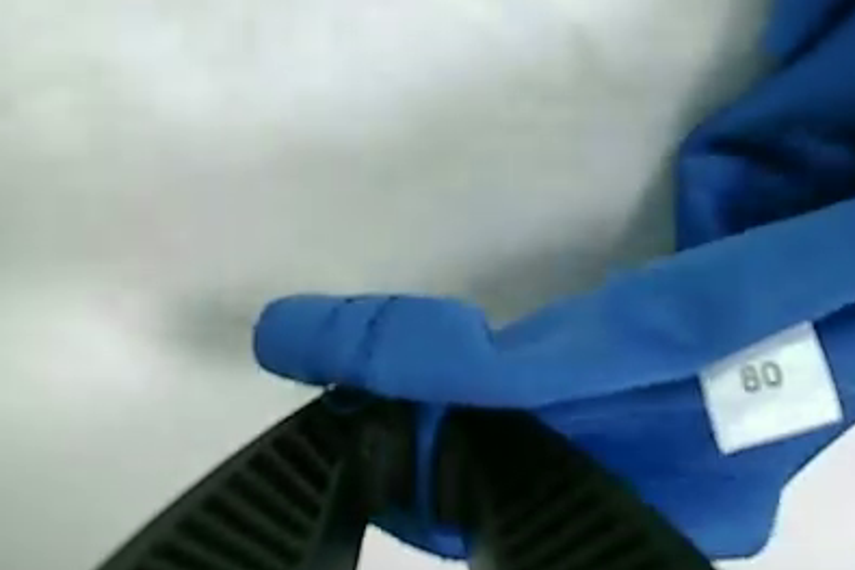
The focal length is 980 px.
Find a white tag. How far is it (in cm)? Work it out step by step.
Pixel: (773, 391)
Edge pixels: (708, 410), (827, 370)
Size in the image = sqrt((827 - 708)^2 + (410 - 370)^2) = 126 px
Real size ≈ 1.6 cm
Depth = focal length * real size / size in the image = 980 * 1.6 / 126 = 12.4 cm
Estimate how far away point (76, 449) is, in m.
0.158
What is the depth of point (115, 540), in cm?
17.2
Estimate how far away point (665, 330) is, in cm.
12.6
